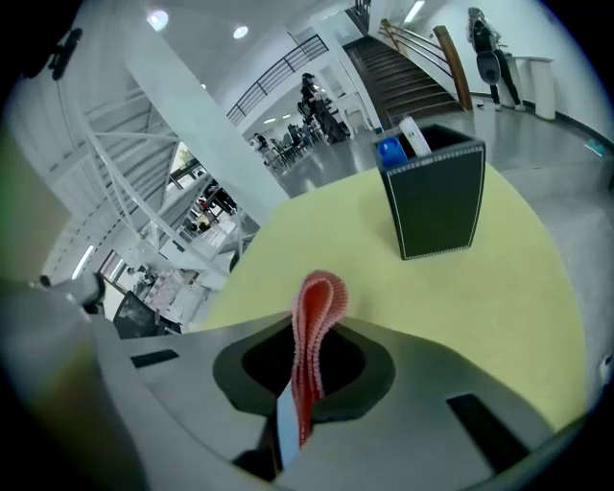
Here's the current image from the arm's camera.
[INFO] closest between the point at (x=285, y=303) and the point at (x=328, y=220): The point at (x=285, y=303).
[INFO] the point at (x=408, y=326) depth: 11 cm.
[INFO] pixel of the black pen holder: (x=436, y=198)
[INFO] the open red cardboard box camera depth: Not visible.
